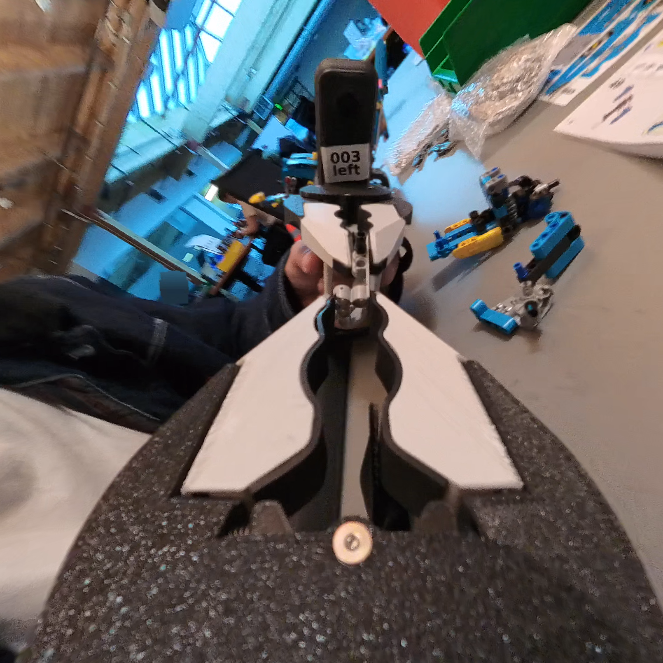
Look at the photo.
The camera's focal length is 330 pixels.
- Can you tell how far point column 608, row 61 is from the camera? I need it in centimeters.
- Along the camera's viewing axis, point column 608, row 61 is 26.7 centimeters out.
- What's the spatial distance between point column 542, row 472 and point column 286, row 160? I need it in centimeters.
- The real-world distance between point column 542, row 472 and point column 286, row 160 is approximately 51.6 centimeters.
- Depth to point column 286, row 160, please. I need it in centimeters.
- The distance from the camera to point column 286, row 160 is 48.6 centimeters.
- How far back from the lens is point column 399, row 99? I need it in centimeters.
- Point column 399, row 99 lies at roughly 99.0 centimeters from the camera.
- what is distance of point column 591, row 549 to the camera
I need it in centimeters.
- The depth of point column 591, row 549 is 5.1 centimeters.
